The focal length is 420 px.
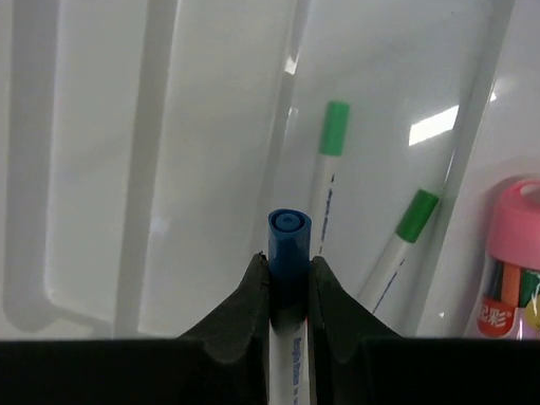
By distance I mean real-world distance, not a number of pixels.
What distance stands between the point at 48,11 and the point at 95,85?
51 millimetres

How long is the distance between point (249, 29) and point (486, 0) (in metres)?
0.131

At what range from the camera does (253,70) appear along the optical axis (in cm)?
24.9

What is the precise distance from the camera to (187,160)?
0.887 feet

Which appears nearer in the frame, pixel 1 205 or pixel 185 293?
pixel 185 293

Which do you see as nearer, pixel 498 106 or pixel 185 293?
pixel 498 106

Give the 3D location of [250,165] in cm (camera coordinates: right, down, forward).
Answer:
(-1.1, -2.3, 26.1)

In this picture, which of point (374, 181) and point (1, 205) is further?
point (1, 205)

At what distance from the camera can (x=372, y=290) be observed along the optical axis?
0.253m

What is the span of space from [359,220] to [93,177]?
181 mm

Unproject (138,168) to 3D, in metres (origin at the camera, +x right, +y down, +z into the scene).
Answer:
(-0.085, -0.022, 0.278)

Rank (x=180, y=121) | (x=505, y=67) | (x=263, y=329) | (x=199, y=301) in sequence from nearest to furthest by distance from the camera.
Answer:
(x=263, y=329) → (x=505, y=67) → (x=180, y=121) → (x=199, y=301)

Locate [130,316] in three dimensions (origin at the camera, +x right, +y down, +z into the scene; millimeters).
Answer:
(-98, 81, 301)

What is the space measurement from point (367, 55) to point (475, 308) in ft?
0.509

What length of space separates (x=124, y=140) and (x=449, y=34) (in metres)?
0.209

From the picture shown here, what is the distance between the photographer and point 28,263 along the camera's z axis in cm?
30.2

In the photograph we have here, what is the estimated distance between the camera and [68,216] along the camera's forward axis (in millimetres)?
302

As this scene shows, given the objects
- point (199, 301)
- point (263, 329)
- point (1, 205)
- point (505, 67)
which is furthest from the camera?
point (1, 205)

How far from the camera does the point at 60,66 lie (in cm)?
28.0

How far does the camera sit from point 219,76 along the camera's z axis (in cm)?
25.5

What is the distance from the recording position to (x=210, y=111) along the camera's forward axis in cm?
26.0

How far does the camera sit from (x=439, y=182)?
0.767ft

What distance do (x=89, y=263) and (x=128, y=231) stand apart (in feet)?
0.149
